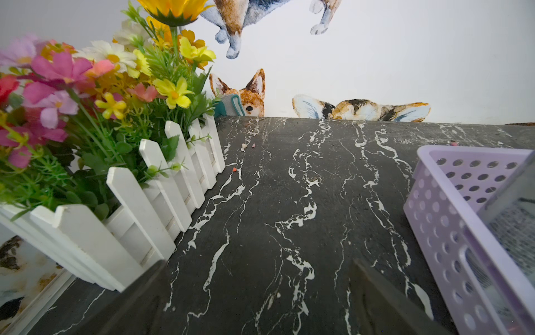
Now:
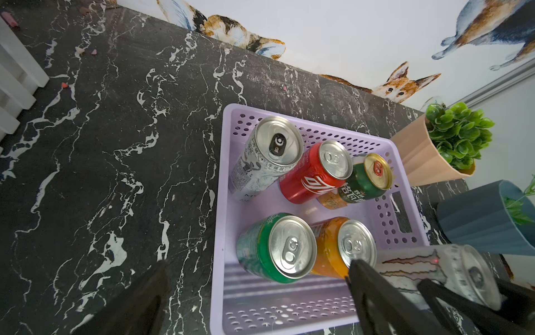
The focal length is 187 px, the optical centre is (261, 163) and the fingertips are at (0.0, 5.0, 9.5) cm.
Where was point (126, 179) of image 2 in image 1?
[292, 257]
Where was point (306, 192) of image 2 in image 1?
out of view
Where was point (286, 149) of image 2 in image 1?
out of view
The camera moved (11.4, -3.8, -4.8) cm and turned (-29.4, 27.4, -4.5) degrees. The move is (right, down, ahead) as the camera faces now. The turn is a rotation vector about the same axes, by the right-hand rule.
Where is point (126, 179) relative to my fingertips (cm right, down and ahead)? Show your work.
In image 1: (292, 257)
Lens distortion: small
Corrected for the turn = (292, 257) rotated by (29.4, -27.4, 4.5) degrees = (196, 153)
Shift in x = 196 - 126 = 70 px
Pixels from centre = 196 - 261 = -65 px
Depth = (focal length * move right - pixels from centre * move ahead) / shift = (187 * 11.4 - (-65) * (-4.8)) / 70 = (2131.8 - 312) / 70 = 1819.8 / 70 = 26.0 cm
Right of the camera = (x - centre x) * depth / focal length = (126 - 261) * 26.0 / 187 = -18.8 cm
Down from the camera = (y - centre y) * depth / focal length = (179 - 163) * 26.0 / 187 = 2.2 cm
Offset = (right, down, depth) - fingertips = (-18.8, 2.2, 26.0) - (0.0, 5.0, 9.5) = (-18.8, -2.8, 16.5) cm
Would the fingertips close on that exact spot? no
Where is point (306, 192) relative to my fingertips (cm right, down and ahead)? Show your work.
In image 1: out of view, so can't triangulate
Estimated depth ~ 28.5 cm
Right of the camera ~ 6.7 cm
Down from the camera ~ 4.1 cm
Offset = (right, down, depth) - fingertips = (6.7, 4.1, 28.5) - (0.0, 5.0, 9.5) = (6.7, -0.9, 19.0) cm
Would the fingertips close on that exact spot? no
